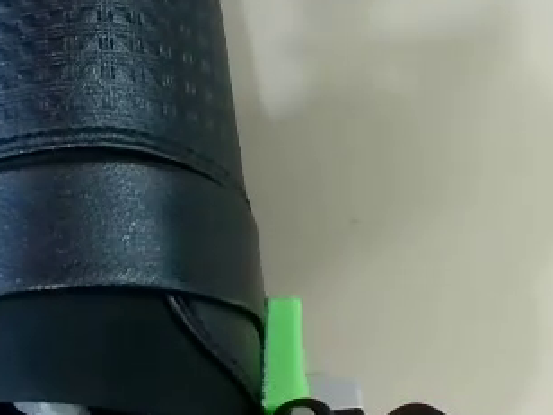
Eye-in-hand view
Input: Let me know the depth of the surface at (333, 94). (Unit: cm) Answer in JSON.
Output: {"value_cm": 18.0}
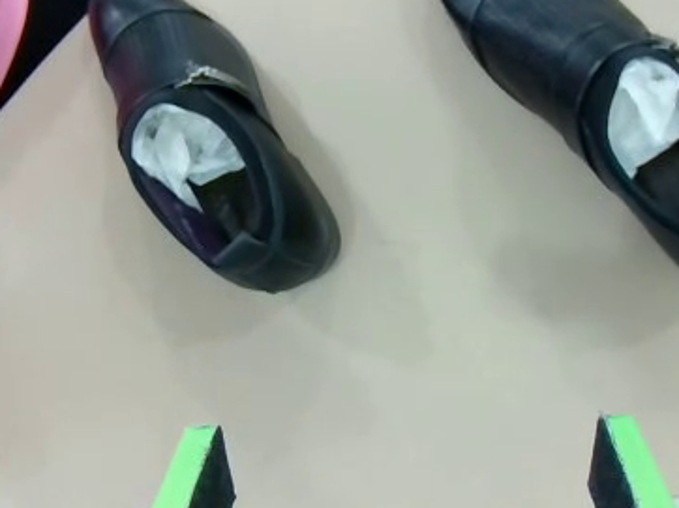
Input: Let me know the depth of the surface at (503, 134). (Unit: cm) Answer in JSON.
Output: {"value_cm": 40.3}
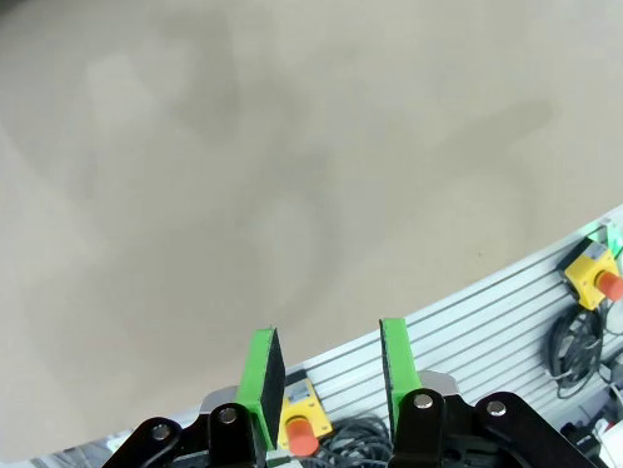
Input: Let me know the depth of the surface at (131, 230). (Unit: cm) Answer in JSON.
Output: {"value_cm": 33.9}
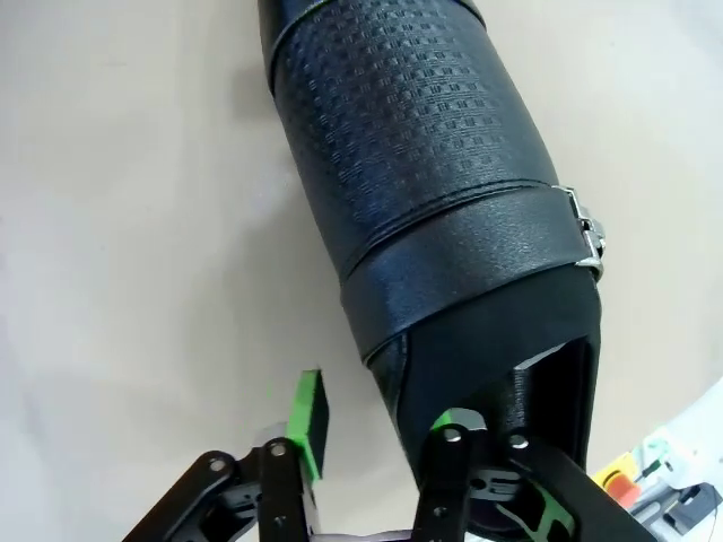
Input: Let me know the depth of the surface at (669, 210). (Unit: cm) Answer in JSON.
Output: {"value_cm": 19.9}
